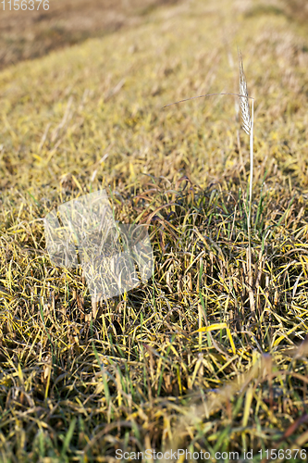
Give me the depth of the dry straw at (250, 132). Report lengths in millimetres. Digits only.
Answer:
722
What's your best estimate of how long the dry straw at (250, 132) is (millimetres)? Digits only.
Answer:
480
